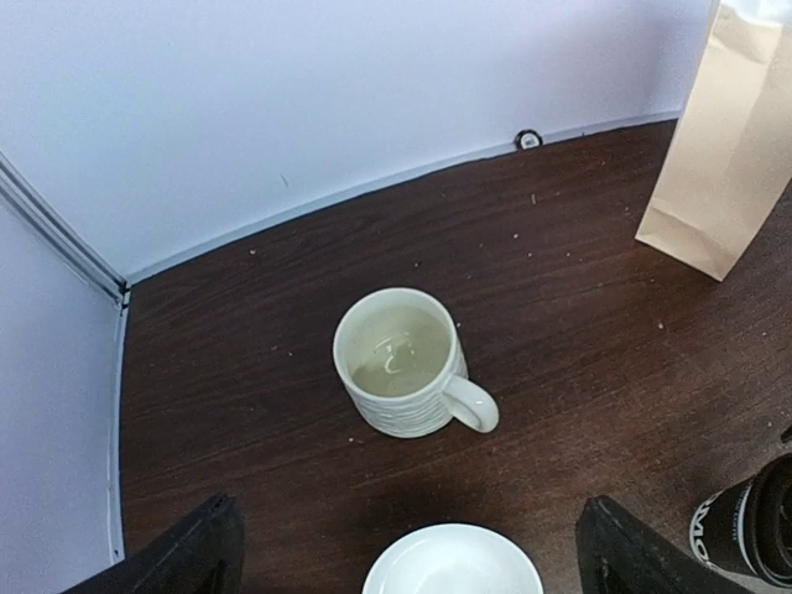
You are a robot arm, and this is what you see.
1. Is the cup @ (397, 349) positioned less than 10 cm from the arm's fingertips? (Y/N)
N
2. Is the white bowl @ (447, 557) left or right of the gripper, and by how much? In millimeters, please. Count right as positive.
27
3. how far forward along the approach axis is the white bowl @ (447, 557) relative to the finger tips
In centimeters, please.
10.2
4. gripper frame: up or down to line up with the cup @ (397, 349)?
down
